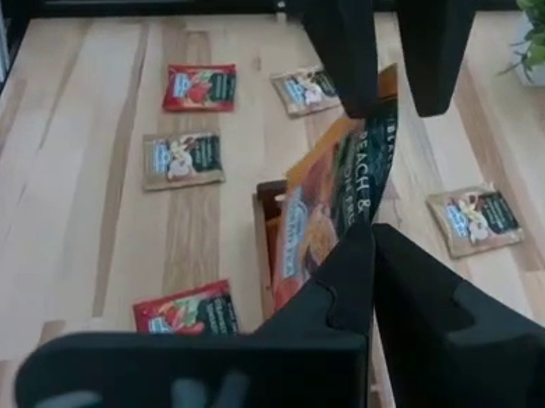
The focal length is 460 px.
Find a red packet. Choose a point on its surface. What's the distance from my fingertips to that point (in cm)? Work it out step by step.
Where the fingertips would meet: pixel (371, 237), depth ≈ 10.9 cm
Red packet: pixel (201, 89), depth ≈ 50.0 cm
Ahead = object depth - fingertip depth = 50.0 - 10.9 = 39.1 cm
Right of the fingertips ≈ -15.0 cm
Down from the fingertips ≈ -9.6 cm
Total distance = √(ahead² + right² + down²) = √(39.1² + (-15.0)² + (-9.6)²) = 43.0 cm
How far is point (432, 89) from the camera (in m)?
0.13
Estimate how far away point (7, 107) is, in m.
0.47
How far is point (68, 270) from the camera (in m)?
0.38
